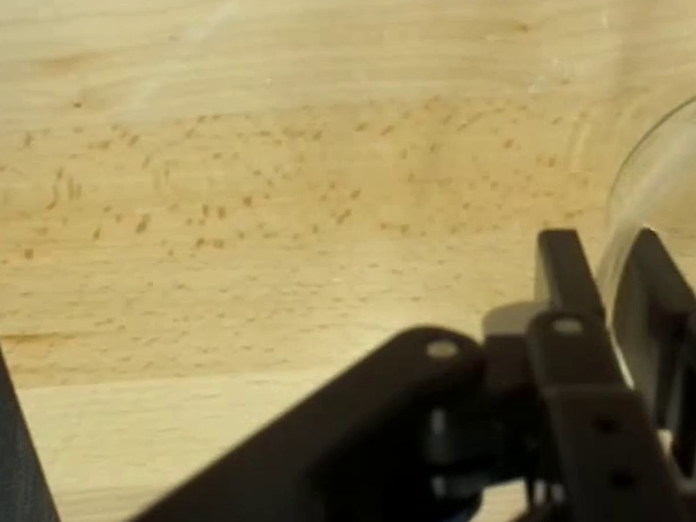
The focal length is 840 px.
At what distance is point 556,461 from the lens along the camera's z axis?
0.289 feet

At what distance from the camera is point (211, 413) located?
0.984ft

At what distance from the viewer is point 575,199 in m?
0.247

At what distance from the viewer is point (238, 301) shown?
0.281 metres

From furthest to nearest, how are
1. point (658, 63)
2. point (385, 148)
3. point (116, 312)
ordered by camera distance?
point (116, 312)
point (385, 148)
point (658, 63)

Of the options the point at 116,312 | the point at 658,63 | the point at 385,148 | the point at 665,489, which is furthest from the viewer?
the point at 116,312

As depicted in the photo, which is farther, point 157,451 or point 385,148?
point 157,451

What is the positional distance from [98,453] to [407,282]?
0.431ft

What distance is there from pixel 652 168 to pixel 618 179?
0.011 metres

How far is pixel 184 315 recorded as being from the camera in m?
0.286

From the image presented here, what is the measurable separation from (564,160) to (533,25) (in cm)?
4.0

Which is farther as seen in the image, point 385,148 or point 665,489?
point 385,148

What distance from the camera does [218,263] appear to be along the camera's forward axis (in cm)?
27.6

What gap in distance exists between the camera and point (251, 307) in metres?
0.281

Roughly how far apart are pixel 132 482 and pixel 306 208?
0.127 meters

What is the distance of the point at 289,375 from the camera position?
28.8 cm

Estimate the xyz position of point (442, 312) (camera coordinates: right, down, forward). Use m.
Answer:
(0.030, 0.016, 0.269)

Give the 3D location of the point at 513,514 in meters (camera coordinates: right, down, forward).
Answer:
(0.059, 0.090, 0.294)

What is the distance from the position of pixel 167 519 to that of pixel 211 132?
0.183 meters

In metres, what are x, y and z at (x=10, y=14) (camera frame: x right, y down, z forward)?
(-0.094, -0.070, 0.256)

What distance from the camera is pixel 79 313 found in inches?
11.53

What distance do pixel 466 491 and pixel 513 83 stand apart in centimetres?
14.6

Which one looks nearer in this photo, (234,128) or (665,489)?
(665,489)
